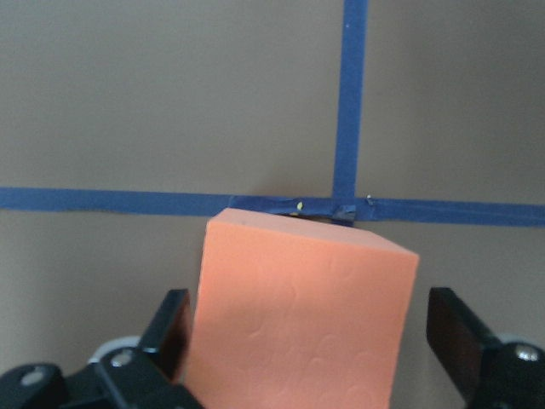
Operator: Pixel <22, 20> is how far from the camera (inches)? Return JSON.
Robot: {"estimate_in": 6.7}
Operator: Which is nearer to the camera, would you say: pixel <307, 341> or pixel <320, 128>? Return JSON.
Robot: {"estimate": "pixel <307, 341>"}
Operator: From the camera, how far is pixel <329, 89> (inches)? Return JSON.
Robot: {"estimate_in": 6.8}
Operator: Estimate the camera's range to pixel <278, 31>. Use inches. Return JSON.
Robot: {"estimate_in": 6.8}
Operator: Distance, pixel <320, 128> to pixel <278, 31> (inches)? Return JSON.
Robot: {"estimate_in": 1.8}
